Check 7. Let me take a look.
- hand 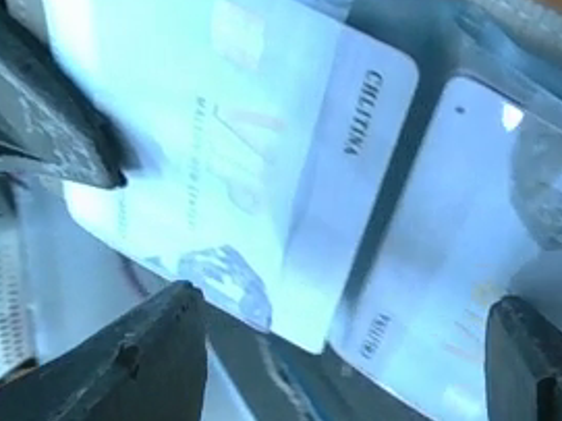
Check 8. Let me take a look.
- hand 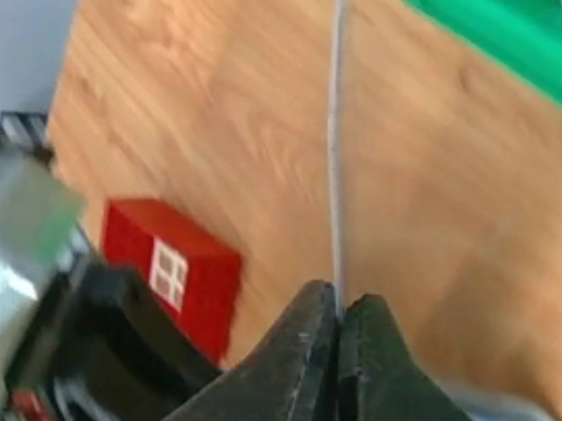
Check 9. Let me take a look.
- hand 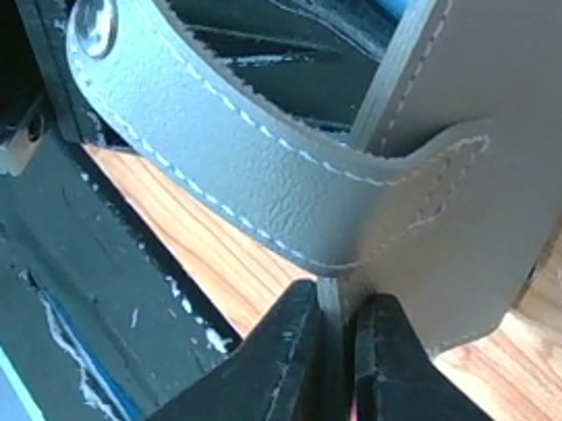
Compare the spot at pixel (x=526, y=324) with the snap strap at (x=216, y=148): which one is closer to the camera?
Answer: snap strap at (x=216, y=148)
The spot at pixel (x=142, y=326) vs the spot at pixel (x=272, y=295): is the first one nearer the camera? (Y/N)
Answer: N
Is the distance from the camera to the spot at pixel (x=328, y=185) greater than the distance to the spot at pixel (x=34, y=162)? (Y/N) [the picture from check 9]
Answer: N
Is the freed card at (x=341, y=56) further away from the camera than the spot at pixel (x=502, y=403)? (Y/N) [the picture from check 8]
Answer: Y
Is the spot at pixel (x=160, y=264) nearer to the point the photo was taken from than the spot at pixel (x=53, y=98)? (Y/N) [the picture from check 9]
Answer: N
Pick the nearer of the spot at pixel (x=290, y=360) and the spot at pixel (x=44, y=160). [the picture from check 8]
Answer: spot at pixel (x=290, y=360)
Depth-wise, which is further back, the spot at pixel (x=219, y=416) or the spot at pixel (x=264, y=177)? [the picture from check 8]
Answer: spot at pixel (x=264, y=177)
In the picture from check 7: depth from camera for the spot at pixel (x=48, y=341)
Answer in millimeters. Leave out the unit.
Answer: 924
